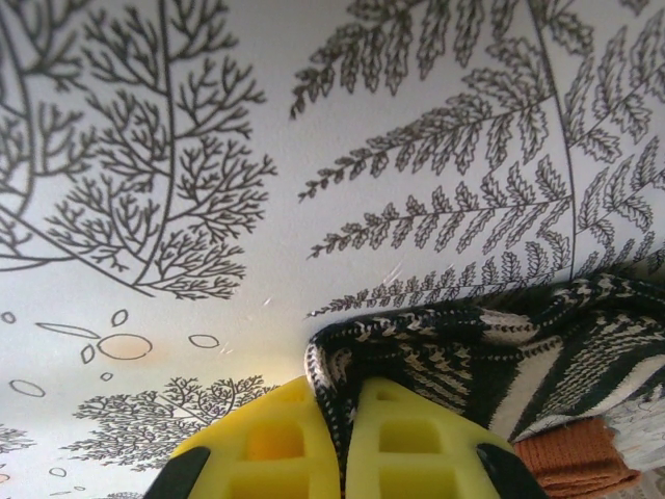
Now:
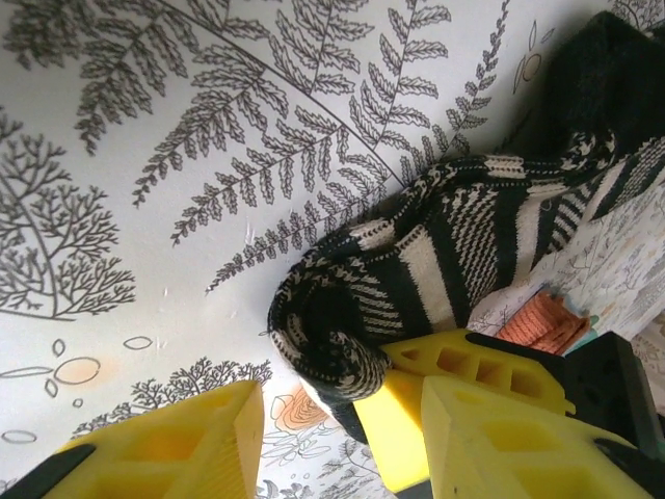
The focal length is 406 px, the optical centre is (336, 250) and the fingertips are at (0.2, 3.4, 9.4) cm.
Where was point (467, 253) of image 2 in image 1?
[571, 377]
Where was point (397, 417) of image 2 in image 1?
out of view
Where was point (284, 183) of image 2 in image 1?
[467, 235]
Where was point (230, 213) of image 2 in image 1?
[390, 245]
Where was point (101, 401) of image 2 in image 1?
[130, 382]
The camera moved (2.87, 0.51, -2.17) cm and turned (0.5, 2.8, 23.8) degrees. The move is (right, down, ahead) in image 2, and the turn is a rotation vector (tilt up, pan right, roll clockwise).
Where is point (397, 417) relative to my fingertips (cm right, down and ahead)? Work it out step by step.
Same point in image 1: out of view, so can't triangulate
Depth ≈ 12.3 cm
Right of the camera = (x - centre x) · depth / focal length = (397 - 336) · 12.3 / 406 = 1.8 cm
Down from the camera = (y - centre y) · depth / focal length = (417 - 250) · 12.3 / 406 = 5.1 cm
Offset = (right, down, depth) - fingertips = (1.8, 5.1, 12.3) - (0.2, 3.4, 9.4) = (1.6, 1.7, 2.9) cm
Is that point where the fingertips would close? no
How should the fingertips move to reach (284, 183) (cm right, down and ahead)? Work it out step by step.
Same point in image 1: (467, 235)
Lens distortion: small
Without the rotation = (467, 235) rotated by (-0.5, -2.8, -23.8) degrees = (430, 192)
Parallax in x = 430 - 284 = 146 px
Pixels from centre = 430 - 336 = 94 px
Depth = (focal length · move right - pixels from centre · move ahead) / parallax = (406 · 2.87 - 94 · (-2.17)) / 146 = (1165.22 - (-203.98)) / 146 = 1369.2 / 146 = 9.4 cm
Right of the camera = (x - centre x) · depth / focal length = (284 - 336) · 9.4 / 406 = -1.2 cm
Down from the camera = (y - centre y) · depth / focal length = (183 - 250) · 9.4 / 406 = -1.6 cm
Offset = (right, down, depth) - fingertips = (-1.2, -1.6, 9.4) - (0.2, 3.4, 9.4) = (-1.4, -5.0, 0.0) cm
Is that point where the fingertips would close? no
